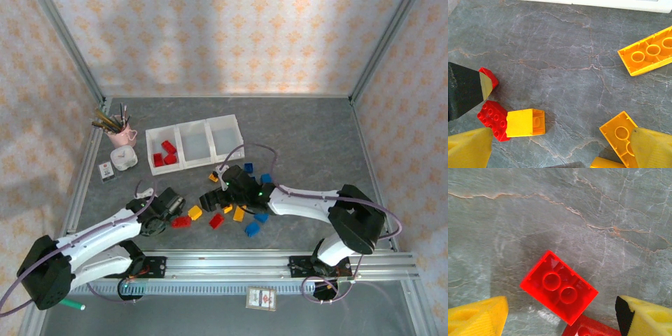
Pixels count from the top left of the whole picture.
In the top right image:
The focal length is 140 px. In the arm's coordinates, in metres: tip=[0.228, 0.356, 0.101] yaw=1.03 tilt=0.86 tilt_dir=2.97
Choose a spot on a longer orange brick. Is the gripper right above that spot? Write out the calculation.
Longer orange brick: pixel (647, 52)
Where the gripper would land: (588, 132)
Gap right in the image ≈ 0.075 m
Gap up in the image ≈ 0.080 m
Image right, in the arm's axes = (cos(yaw), sin(yaw)) = (cos(1.03), sin(1.03)) = (0.515, 0.857)
Image up, in the arm's axes = (-sin(yaw), cos(yaw)) = (-0.857, 0.515)
Move = gap right · image right + gap up · image up = 0.075 · (0.515, 0.857) + 0.080 · (-0.857, 0.515) = (-0.030, 0.105) m
Goal = tip + move = (0.228, 0.356) + (-0.030, 0.105) = (0.198, 0.461) m
Distance to move = √((-0.030)² + 0.105²) = 0.109 m
Lined up (within 0.02 m)? 0.109 ≥ 0.02, so no
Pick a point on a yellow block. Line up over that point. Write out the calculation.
Yellow block: pixel (526, 122)
Where the gripper would land: (588, 132)
Gap right in the image ≈ -0.066 m
Gap up in the image ≈ 0.011 m
Image right, in the arm's axes = (cos(yaw), sin(yaw)) = (cos(1.03), sin(1.03)) = (0.515, 0.857)
Image up, in the arm's axes = (-sin(yaw), cos(yaw)) = (-0.857, 0.515)
Move = gap right · image right + gap up · image up = -0.066 · (0.515, 0.857) + 0.011 · (-0.857, 0.515) = (-0.043, -0.051) m
Goal = tip + move = (0.228, 0.356) + (-0.043, -0.051) = (0.185, 0.305) m
Distance to move = √((-0.043)² + (-0.051)²) = 0.067 m
Lined up already (within 0.02 m)? 0.067 ≥ 0.02, so no
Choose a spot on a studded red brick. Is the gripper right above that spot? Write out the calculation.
Studded red brick: pixel (494, 119)
Where the gripper would land: (588, 132)
Gap right in the image ≈ -0.129 m
Gap up in the image ≈ 0.017 m
Image right, in the arm's axes = (cos(yaw), sin(yaw)) = (cos(1.03), sin(1.03)) = (0.515, 0.857)
Image up, in the arm's axes = (-sin(yaw), cos(yaw)) = (-0.857, 0.515)
Move = gap right · image right + gap up · image up = -0.129 · (0.515, 0.857) + 0.017 · (-0.857, 0.515) = (-0.081, -0.102) m
Goal = tip + move = (0.228, 0.356) + (-0.081, -0.102) = (0.147, 0.254) m
Distance to move = √((-0.081)² + (-0.102)²) = 0.130 m
Lined up (within 0.02 m)? 0.130 ≥ 0.02, so no
